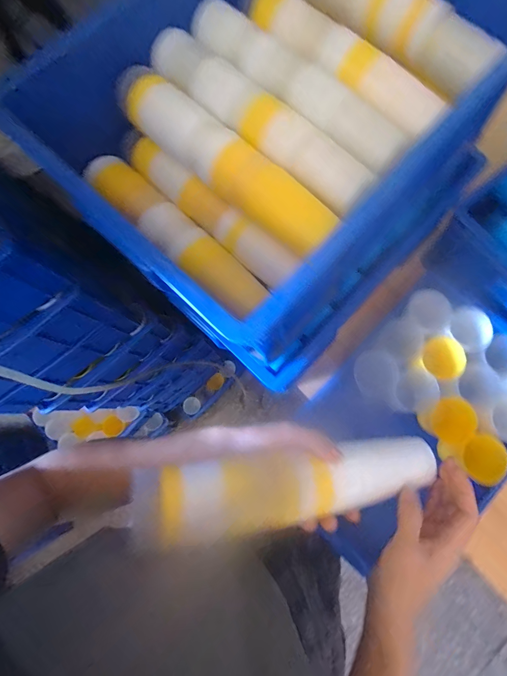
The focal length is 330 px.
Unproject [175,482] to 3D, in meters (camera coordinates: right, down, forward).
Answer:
(-0.058, 0.117, 0.278)

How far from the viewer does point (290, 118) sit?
1.065ft

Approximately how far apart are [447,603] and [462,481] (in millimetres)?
1175

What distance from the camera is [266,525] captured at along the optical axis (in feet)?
0.927

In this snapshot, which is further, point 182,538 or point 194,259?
point 194,259

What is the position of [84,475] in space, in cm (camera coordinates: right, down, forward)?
(-15.7, 13.3, 34.7)

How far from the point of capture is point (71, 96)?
0.375 meters

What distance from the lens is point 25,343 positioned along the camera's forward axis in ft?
1.619

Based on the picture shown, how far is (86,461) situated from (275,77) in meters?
0.461

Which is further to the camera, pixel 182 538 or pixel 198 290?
pixel 198 290

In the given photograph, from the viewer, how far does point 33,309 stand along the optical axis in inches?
18.64

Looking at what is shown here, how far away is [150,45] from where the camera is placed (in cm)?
39.8

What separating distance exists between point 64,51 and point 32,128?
0.089 meters

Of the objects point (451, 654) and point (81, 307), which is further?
point (451, 654)

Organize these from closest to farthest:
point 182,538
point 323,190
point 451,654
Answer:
point 182,538 < point 323,190 < point 451,654

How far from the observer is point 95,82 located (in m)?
0.379

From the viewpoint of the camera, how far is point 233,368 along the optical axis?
1.293m

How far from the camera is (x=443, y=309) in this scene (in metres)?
0.464

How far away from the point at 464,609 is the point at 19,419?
1.631m

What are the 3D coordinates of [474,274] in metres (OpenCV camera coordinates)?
(0.341, -0.096, 0.456)

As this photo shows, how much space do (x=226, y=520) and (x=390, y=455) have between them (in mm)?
176

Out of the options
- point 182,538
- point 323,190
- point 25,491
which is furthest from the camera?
point 323,190

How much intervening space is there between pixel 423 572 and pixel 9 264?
509 mm
